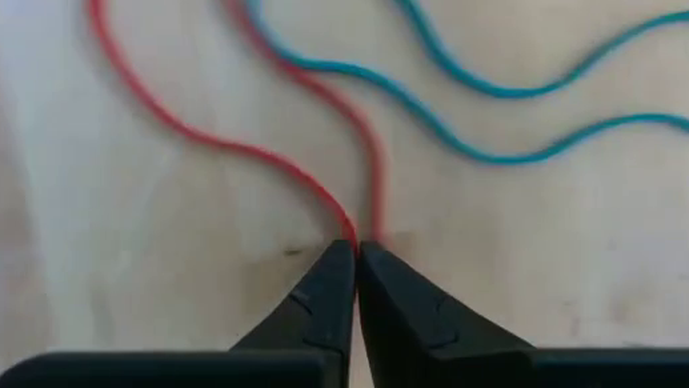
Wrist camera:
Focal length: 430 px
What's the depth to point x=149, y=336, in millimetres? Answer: 100 mm
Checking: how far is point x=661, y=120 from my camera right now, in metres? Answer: 0.117 m
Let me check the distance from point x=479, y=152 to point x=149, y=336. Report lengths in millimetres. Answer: 91 mm
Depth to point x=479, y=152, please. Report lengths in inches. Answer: 4.3 in
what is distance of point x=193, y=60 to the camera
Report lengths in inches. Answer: 3.9 in
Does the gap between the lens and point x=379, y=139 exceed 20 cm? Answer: nope
